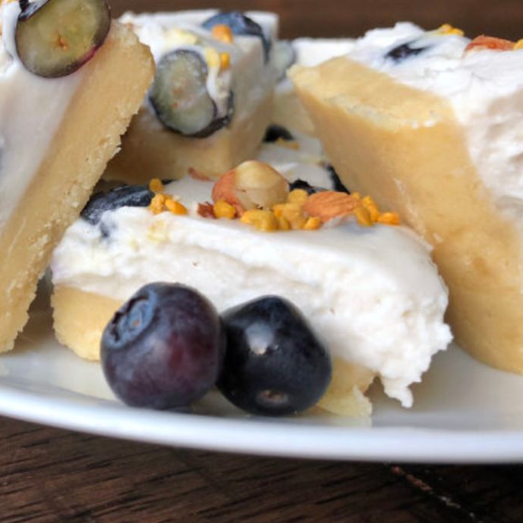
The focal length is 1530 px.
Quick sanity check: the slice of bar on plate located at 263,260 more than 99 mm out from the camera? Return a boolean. true
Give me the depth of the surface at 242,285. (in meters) 0.195 m
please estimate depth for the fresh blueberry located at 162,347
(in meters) 0.177 m
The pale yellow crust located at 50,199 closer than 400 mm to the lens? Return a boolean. true
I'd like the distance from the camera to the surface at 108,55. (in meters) 0.210 m
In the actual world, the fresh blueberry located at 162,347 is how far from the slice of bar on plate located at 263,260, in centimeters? 2.2 cm
